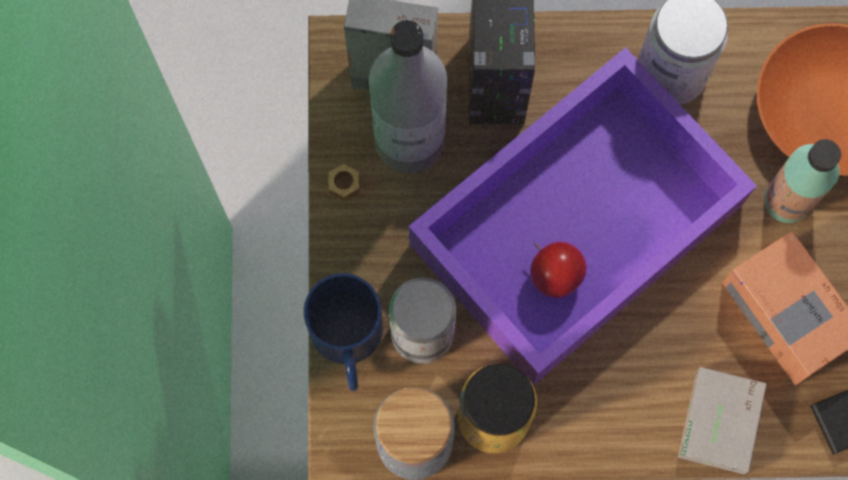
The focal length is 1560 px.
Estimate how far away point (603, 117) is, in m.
1.71
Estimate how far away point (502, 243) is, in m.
1.67
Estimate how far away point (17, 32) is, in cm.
122.9
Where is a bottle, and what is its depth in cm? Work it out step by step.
Location: (803, 181)
Edge pixels: (785, 163), (823, 196)
Size in the image = √((823 - 785)² + (196 - 163)²) = 50 px
Actual size ≈ 5.1 cm
Depth = focal length · actual size / size in the image = 1560 · 5.1 / 50 = 159.1 cm
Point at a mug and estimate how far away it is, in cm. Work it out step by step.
Location: (344, 321)
Edge pixels: (316, 284), (372, 352)
Size in the image = √((372 - 316)² + (352 - 284)²) = 88 px
Actual size ≈ 9.2 cm
Depth = focal length · actual size / size in the image = 1560 · 9.2 / 88 = 163.1 cm
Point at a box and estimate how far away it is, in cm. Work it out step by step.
Location: (722, 420)
Edge pixels: (713, 465), (732, 375)
Size in the image = √((732 - 713)² + (465 - 375)²) = 92 px
Actual size ≈ 9.5 cm
Depth = focal length · actual size / size in the image = 1560 · 9.5 / 92 = 161.1 cm
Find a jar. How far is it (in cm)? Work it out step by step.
Location: (414, 432)
Edge pixels: (375, 438), (454, 427)
Size in the image = √((454 - 375)² + (438 - 427)²) = 80 px
Actual size ≈ 7.5 cm
Depth = focal length · actual size / size in the image = 1560 · 7.5 / 80 = 146.2 cm
